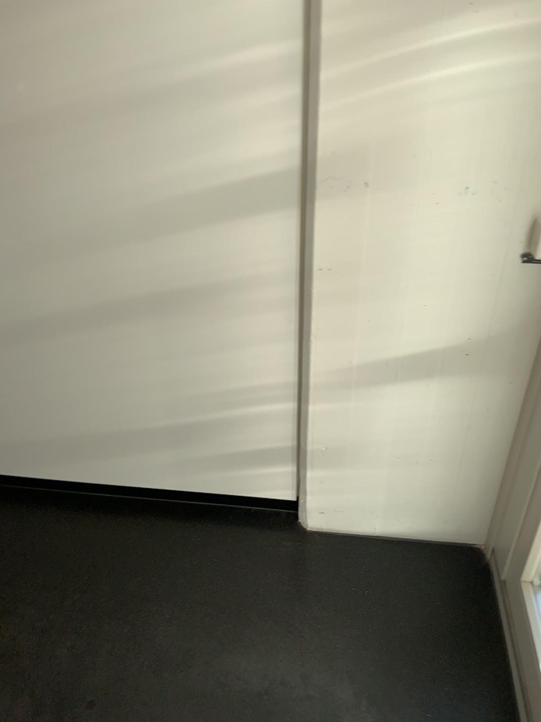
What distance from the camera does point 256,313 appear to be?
1486 millimetres

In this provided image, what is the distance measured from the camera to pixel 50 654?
1.50m

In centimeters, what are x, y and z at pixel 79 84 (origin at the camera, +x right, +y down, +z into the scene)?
(-40, -57, 124)

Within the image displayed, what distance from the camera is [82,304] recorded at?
5.03 ft

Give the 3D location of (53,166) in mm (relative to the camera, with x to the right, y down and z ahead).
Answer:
(-489, -431, 1341)

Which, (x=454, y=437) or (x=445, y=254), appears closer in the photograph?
(x=445, y=254)

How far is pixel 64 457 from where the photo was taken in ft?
6.10

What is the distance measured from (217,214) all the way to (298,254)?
0.68ft

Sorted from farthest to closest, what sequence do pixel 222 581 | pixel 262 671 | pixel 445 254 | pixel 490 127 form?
pixel 222 581
pixel 262 671
pixel 445 254
pixel 490 127

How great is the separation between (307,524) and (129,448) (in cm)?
58

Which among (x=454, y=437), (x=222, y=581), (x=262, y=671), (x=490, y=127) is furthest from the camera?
(x=222, y=581)

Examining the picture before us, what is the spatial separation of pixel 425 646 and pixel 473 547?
364 millimetres

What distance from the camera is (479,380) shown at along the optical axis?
4.75ft

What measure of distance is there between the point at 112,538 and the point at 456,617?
3.28 feet

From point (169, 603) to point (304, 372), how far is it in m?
0.72

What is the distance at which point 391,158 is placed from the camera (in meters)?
1.19

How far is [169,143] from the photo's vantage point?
1281mm

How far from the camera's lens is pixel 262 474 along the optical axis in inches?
70.3

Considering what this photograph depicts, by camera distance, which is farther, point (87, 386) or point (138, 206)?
point (87, 386)

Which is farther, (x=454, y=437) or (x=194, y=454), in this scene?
(x=194, y=454)

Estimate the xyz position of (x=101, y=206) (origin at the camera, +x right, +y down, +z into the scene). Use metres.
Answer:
(-0.39, -0.35, 1.38)

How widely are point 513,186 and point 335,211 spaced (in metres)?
0.35

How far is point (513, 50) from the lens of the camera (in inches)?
42.0
